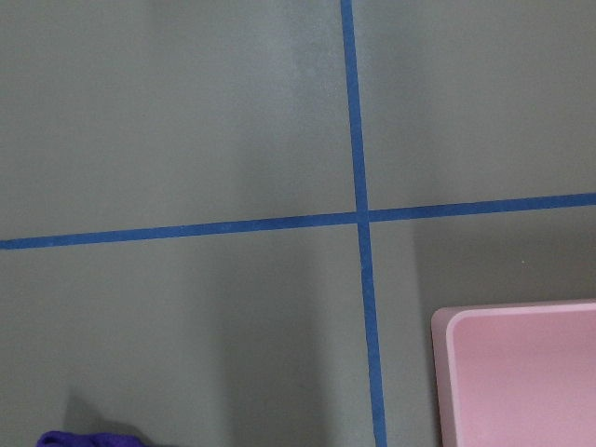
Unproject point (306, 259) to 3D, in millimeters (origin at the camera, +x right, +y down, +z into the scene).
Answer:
(7, 32, 372)

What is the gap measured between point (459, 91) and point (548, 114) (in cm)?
7.5

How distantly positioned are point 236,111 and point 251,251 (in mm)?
129

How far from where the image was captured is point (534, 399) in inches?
13.23

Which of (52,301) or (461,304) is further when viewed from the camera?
(52,301)

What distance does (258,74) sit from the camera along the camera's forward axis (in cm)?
39.2

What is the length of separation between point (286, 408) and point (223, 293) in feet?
0.361

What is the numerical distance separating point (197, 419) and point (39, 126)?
312 millimetres

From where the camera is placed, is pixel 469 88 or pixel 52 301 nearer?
pixel 469 88

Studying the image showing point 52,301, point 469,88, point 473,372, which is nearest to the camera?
point 473,372

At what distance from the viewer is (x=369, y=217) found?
1.212 feet

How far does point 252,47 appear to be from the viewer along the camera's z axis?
39.5 centimetres

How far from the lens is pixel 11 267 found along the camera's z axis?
40.4cm

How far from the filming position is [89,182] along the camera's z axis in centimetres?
40.2

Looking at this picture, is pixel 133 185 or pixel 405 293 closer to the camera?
pixel 405 293

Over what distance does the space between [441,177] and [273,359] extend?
0.211m

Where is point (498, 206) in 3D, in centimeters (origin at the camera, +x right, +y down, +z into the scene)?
(16.6, -1.3, 35.7)

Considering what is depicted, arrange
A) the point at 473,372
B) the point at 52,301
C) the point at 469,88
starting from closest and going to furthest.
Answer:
the point at 473,372
the point at 469,88
the point at 52,301

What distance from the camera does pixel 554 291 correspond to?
0.345 m

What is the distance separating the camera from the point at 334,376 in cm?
36.1

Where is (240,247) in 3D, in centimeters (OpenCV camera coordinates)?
(-5.2, 2.2, 38.0)

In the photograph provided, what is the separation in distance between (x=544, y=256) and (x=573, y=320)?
54mm

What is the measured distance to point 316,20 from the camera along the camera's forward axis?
391 mm
